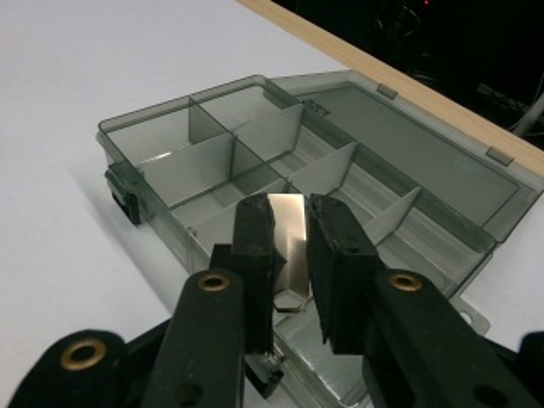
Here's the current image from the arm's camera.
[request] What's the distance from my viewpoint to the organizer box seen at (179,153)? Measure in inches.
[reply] about 8 inches
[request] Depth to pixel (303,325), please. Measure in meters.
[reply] about 0.19 meters
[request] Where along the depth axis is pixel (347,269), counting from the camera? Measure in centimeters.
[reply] about 7 centimeters
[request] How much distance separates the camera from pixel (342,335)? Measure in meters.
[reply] about 0.08 meters
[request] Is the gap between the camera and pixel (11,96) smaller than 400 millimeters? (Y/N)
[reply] Y
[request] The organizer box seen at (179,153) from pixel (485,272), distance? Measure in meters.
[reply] about 0.20 meters
